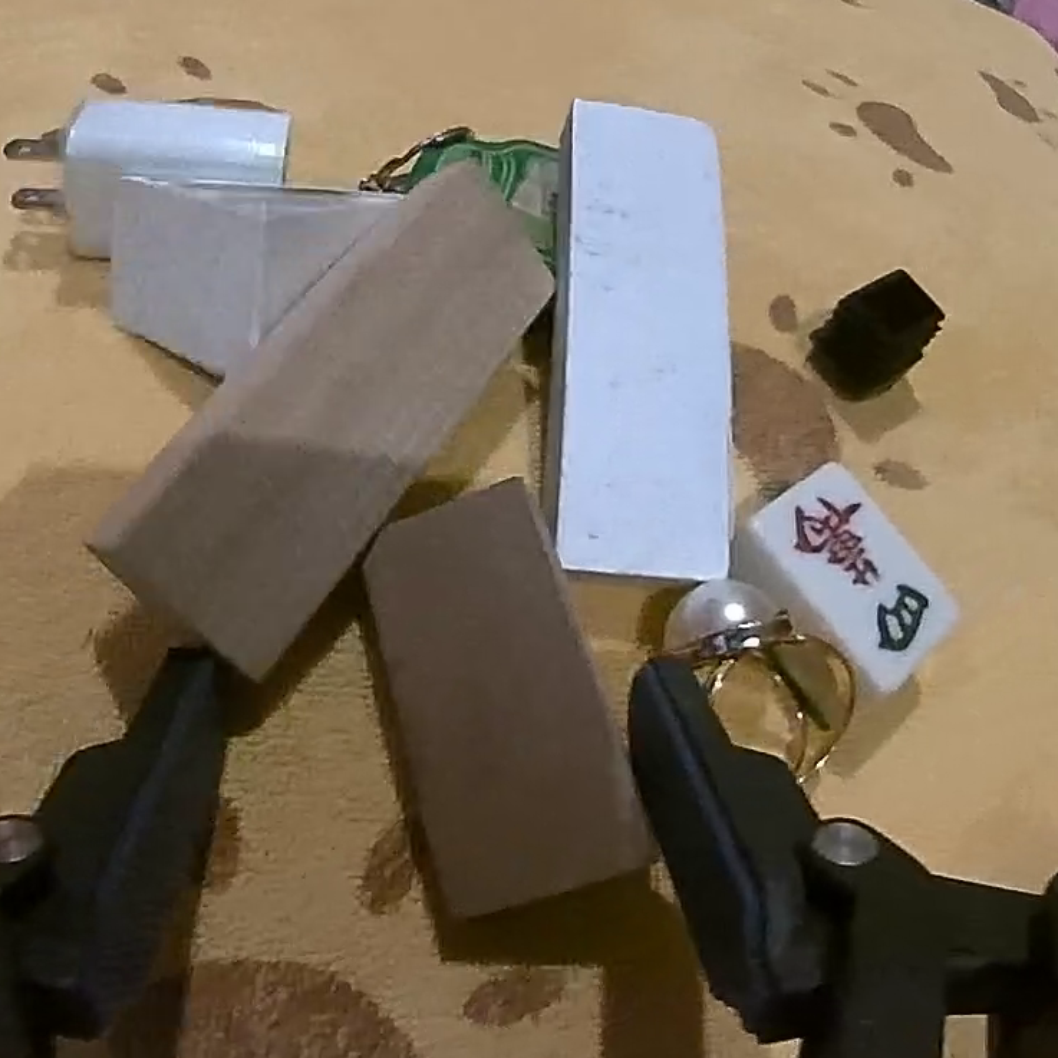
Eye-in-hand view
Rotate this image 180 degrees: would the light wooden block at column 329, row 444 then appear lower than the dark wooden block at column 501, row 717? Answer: Yes.
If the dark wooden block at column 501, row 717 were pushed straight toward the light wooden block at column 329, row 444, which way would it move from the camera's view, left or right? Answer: Left.
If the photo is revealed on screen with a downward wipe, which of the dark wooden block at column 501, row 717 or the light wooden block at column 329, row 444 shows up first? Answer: The light wooden block.
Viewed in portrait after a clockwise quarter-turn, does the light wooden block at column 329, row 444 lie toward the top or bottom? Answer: Top.
